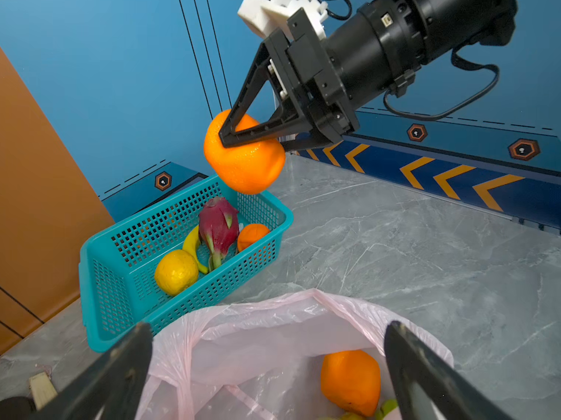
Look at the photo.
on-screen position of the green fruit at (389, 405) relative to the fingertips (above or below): below
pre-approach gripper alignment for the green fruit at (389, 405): right: 13.6 centimeters, down: 23.3 centimeters
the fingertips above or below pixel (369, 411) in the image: above
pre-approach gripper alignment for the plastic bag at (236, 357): left: 3.5 centimeters, down: 20.5 centimeters
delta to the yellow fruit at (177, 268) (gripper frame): left: 16.0 centimeters, down: 22.5 centimeters, forward: 28.5 centimeters
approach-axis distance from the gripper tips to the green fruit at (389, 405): 8.5 centimeters
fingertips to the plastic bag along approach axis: 12.0 centimeters
